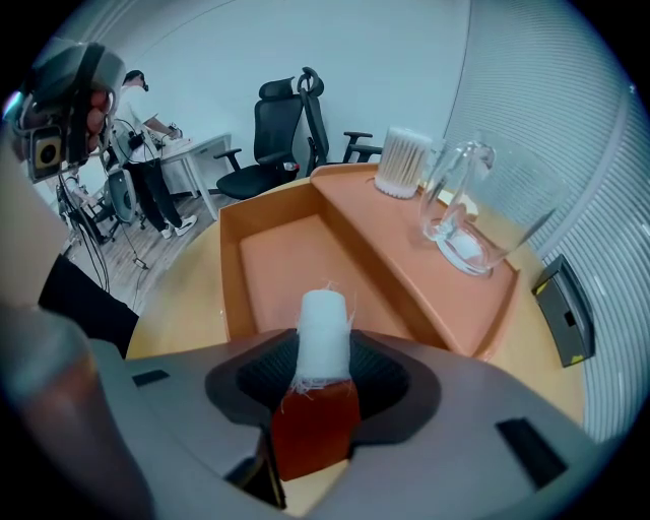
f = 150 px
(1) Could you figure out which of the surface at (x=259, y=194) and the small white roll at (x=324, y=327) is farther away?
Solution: surface at (x=259, y=194)
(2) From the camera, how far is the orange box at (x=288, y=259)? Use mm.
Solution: 183
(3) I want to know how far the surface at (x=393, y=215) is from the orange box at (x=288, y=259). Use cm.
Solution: 12.8
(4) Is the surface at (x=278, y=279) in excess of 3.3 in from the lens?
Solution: Yes.
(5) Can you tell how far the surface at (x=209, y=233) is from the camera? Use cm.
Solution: 21.4
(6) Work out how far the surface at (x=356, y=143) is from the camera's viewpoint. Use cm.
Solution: 121.0
